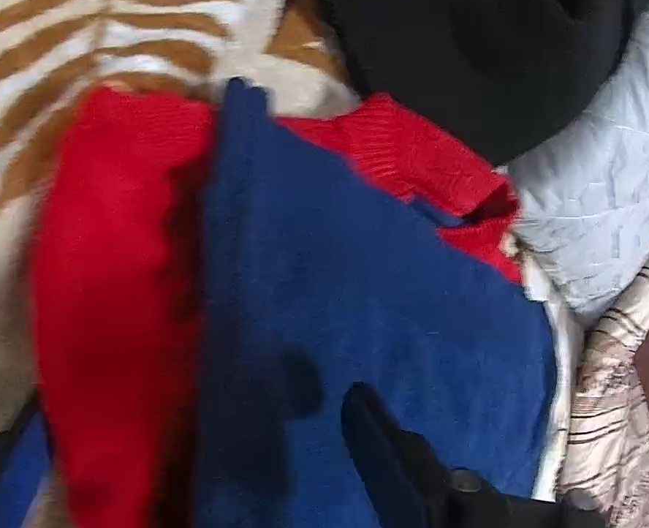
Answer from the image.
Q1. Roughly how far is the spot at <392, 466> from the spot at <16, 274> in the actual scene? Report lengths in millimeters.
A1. 98

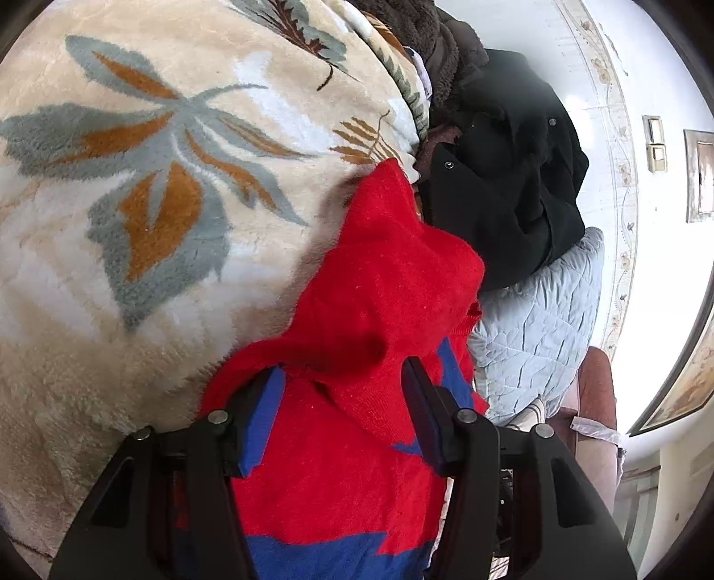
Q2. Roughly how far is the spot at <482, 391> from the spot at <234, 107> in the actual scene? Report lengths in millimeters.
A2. 626

